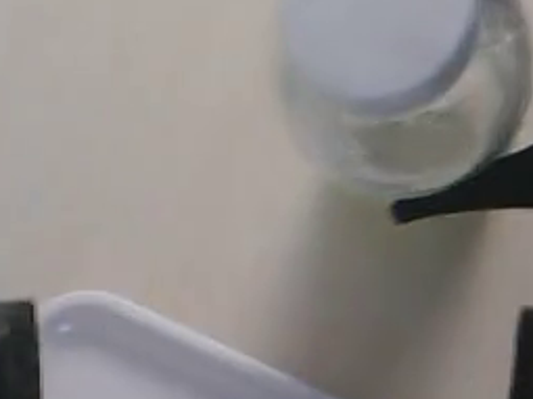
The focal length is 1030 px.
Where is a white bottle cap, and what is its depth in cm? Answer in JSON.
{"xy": [383, 9], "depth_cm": 19.4}
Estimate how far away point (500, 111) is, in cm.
25.8
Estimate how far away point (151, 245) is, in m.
0.425
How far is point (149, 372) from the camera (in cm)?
40.7
